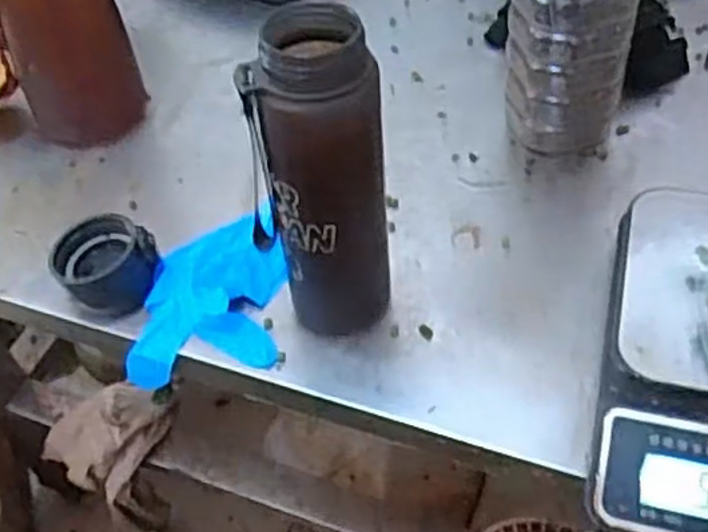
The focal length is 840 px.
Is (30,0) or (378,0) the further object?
(378,0)

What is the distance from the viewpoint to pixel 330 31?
1.324 feet

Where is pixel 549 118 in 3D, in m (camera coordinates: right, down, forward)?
(0.140, -0.106, 0.603)

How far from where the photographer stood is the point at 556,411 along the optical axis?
18.98 inches

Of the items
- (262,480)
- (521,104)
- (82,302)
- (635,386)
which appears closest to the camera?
(635,386)

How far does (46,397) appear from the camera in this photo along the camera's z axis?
79.5cm

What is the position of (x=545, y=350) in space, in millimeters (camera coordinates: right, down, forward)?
(115, 51, 509)

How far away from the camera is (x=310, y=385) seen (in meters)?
0.510

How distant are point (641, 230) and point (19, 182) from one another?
45.7 centimetres

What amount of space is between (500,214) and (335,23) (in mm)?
226

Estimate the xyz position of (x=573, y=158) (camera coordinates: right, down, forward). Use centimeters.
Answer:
(16.1, -7.9, 61.9)

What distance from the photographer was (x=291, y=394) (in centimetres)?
51.9

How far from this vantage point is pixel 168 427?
2.459 ft

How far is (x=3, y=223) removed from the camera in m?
0.625

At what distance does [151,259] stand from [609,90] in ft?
1.088

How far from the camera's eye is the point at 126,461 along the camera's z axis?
73.7 cm

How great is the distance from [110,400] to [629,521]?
47.5 centimetres

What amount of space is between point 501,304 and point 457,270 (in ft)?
0.128

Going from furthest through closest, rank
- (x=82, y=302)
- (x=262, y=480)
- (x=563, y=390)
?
(x=262, y=480) → (x=82, y=302) → (x=563, y=390)

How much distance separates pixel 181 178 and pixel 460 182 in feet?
0.693

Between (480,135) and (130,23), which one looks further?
(130,23)

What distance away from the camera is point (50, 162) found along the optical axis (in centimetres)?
66.5

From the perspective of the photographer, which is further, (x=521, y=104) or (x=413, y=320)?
(x=521, y=104)
